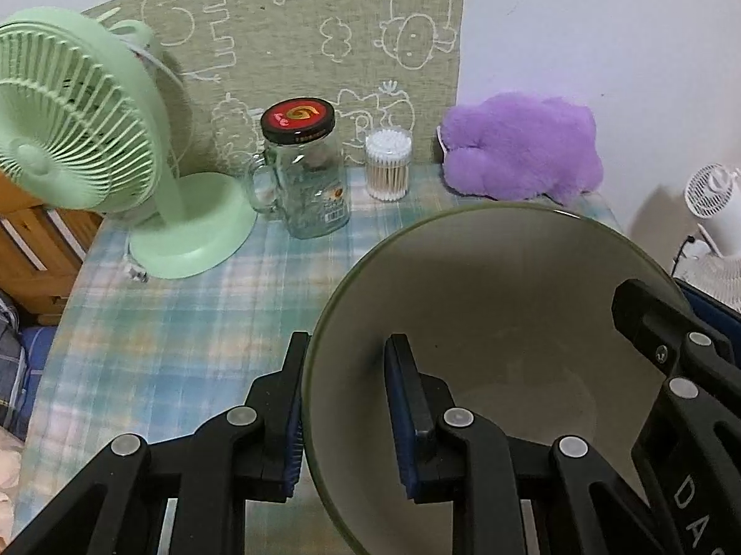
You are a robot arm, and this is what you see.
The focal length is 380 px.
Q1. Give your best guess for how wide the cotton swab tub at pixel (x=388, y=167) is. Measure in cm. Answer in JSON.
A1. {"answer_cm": 5.1}

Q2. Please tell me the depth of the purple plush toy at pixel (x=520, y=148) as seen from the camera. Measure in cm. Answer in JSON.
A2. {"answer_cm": 39.9}

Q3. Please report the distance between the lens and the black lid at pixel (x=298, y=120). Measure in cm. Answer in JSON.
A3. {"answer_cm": 33.6}

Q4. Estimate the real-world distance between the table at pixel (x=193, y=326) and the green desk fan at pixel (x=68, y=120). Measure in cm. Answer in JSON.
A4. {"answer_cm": 23.1}

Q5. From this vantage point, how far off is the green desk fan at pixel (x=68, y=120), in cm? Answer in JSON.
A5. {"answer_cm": 19.9}

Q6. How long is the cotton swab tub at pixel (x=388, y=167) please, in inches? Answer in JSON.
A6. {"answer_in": 3.4}

